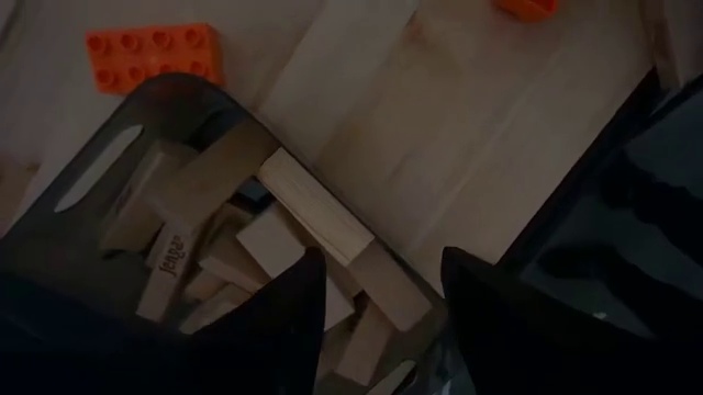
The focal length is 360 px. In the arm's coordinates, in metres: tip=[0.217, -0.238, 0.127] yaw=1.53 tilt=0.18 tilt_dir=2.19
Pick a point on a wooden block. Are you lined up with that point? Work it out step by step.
Wooden block: at (311, 203)
Spot straight below the gripper: (342, 182)
Gap right in the picture ~ -0.022 m
Gap up in the picture ~ 0.000 m
Picture right, in the arm's axes = (cos(yaw), sin(yaw)) = (cos(1.53), sin(1.53)) = (0.041, 0.999)
Picture up, in the arm's axes = (-sin(yaw), cos(yaw)) = (-0.999, 0.041)
Move = gap right * picture right + gap up * picture up = -0.022 * (0.041, 0.999) + 0.000 * (-0.999, 0.041) = (-0.001, -0.022) m
Target = tip + move = (0.217, -0.238) + (-0.001, -0.022) = (0.216, -0.260) m
Length of the move = sqrt((-0.001)**2 + (-0.022)**2) = 0.022 m
Lined up (within 0.02 m)? 0.022 >= 0.02, so no
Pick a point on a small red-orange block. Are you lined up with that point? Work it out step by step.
Small red-orange block: at (135, 54)
Spot straight below the gripper: (342, 182)
Gap right in the picture ~ -0.113 m
Gap up in the picture ~ 0.076 m
Picture right, in the arm's axes = (cos(yaw), sin(yaw)) = (cos(1.53), sin(1.53)) = (0.041, 0.999)
Picture up, in the arm's axes = (-sin(yaw), cos(yaw)) = (-0.999, 0.041)
Move = gap right * picture right + gap up * picture up = -0.113 * (0.041, 0.999) + 0.076 * (-0.999, 0.041) = (-0.081, -0.110) m
Target = tip + move = (0.217, -0.238) + (-0.081, -0.110) = (0.136, -0.348) m
Length of the move = sqrt((-0.081)**2 + (-0.110)**2) = 0.137 m
Lined up (within 0.02 m)? 0.137 >= 0.02, so no
